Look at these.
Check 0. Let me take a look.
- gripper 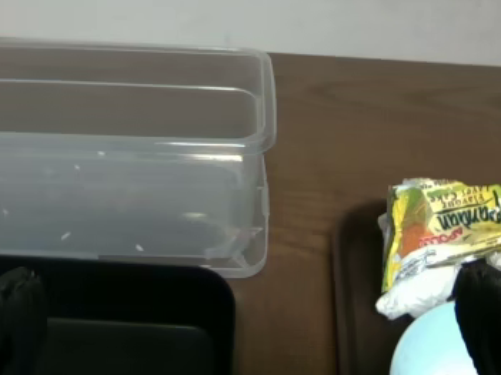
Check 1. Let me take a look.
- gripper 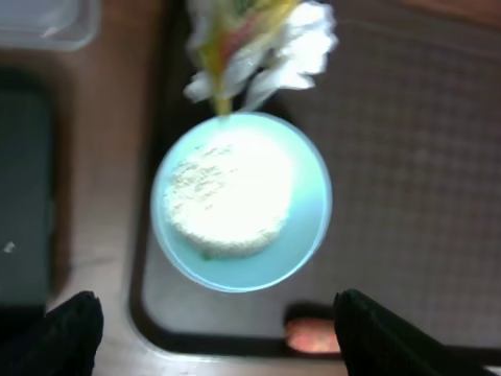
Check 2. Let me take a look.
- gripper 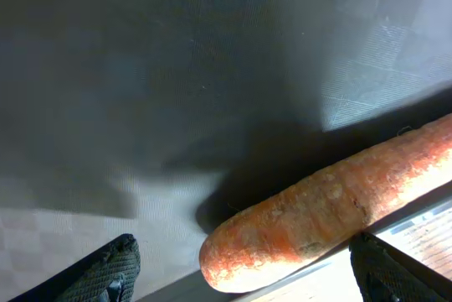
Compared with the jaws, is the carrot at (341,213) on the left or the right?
right
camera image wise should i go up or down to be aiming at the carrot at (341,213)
up
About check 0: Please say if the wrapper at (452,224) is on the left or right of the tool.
right
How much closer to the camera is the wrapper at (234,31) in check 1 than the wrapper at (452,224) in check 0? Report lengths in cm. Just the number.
6.5
